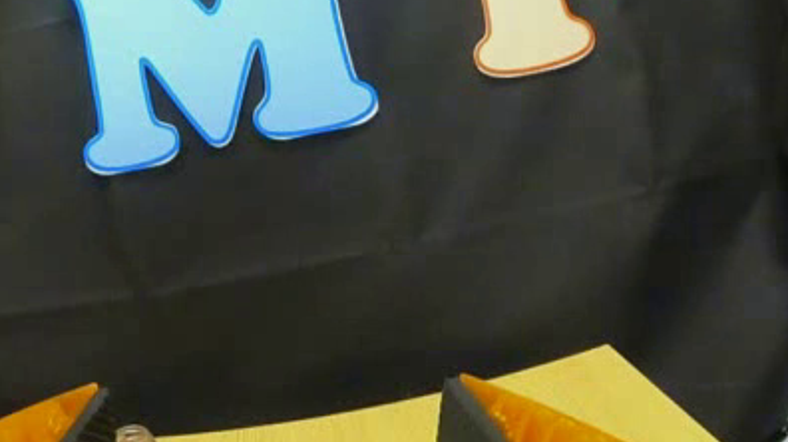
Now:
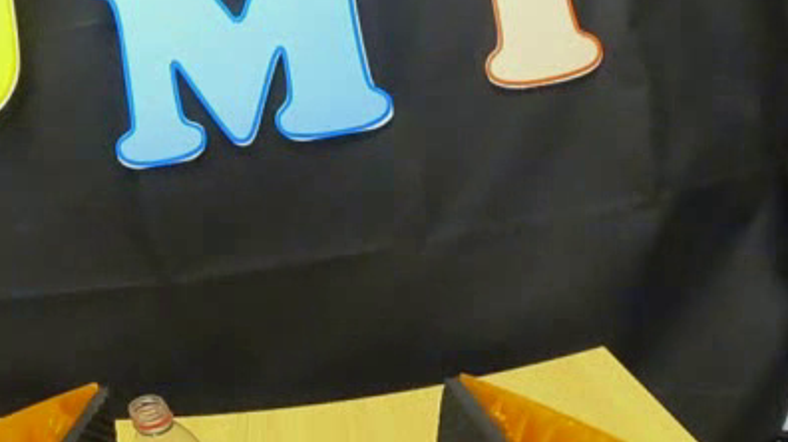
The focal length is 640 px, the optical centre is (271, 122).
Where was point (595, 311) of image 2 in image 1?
[597, 308]
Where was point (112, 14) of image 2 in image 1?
[76, 10]
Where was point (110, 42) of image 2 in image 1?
[75, 40]
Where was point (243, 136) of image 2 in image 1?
[220, 136]
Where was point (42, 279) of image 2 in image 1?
[12, 295]
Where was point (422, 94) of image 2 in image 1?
[408, 86]
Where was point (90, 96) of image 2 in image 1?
[56, 98]
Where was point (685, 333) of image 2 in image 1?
[690, 326]
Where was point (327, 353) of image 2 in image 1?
[318, 363]
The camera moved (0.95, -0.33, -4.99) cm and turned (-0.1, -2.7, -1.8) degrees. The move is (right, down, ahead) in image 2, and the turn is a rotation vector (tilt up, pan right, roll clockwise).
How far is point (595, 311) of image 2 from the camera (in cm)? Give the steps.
Same point in image 1: (597, 308)
Lens distortion: too large to triangulate
Estimated depth ≈ 75.9 cm
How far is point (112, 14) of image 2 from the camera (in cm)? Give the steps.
Same point in image 1: (76, 10)
Lens distortion: too large to triangulate
Estimated depth ≈ 76.3 cm
